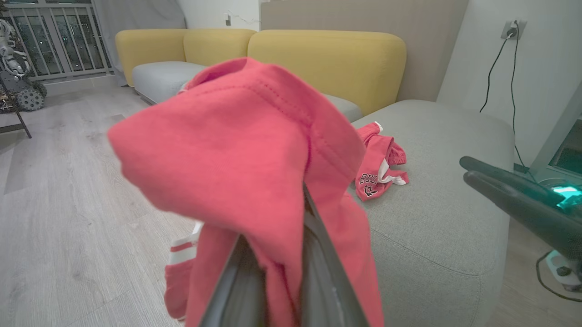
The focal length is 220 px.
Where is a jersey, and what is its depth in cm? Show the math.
Location: (379, 161)
Edges: (374, 121), (383, 193)
Size in the image = sqrt((383 - 374)^2 + (193 - 121)^2) = 73 px
Real size: about 17.0 cm
Distance from the camera = focal length * real size / size in the image = 220 * 17.0 / 73 = 51.2 cm
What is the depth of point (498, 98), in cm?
120.4
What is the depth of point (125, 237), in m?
0.82
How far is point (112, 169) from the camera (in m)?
1.21
